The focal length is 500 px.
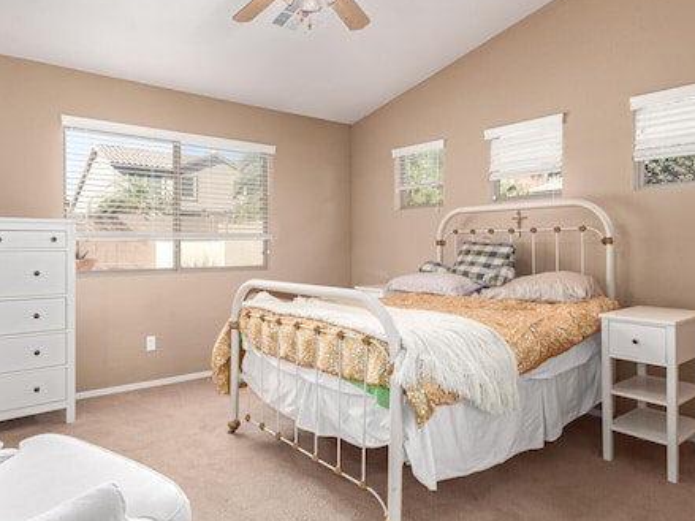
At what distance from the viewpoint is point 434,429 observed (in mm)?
2064

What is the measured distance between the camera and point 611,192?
351 cm

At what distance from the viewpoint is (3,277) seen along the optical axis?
112 inches

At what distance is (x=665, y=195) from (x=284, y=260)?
9.90ft

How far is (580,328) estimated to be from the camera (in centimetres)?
283

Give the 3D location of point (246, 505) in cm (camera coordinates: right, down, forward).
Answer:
(-46, 109, 226)

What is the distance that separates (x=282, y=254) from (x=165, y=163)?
1389 millimetres

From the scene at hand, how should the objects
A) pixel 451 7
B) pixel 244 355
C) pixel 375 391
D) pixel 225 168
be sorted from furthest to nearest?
pixel 225 168 > pixel 451 7 > pixel 244 355 > pixel 375 391

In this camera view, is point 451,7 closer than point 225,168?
Yes

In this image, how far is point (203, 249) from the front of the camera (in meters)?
4.34

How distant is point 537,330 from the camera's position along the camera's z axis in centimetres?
257

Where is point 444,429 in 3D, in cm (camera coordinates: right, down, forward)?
(38, 68, 210)

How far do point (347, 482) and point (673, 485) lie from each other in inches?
62.1

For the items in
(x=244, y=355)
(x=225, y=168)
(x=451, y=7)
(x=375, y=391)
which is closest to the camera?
(x=375, y=391)

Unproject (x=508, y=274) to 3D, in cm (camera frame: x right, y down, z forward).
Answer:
(111, 9, 366)

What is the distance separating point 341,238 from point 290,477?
10.2 ft

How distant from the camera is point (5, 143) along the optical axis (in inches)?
127

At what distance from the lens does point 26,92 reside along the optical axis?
3.31m

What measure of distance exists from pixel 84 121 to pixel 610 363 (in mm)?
3780

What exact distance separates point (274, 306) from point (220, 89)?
7.60 ft

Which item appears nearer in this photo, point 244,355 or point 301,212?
point 244,355

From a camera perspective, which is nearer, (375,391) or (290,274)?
(375,391)

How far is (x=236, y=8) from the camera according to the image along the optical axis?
3190 millimetres
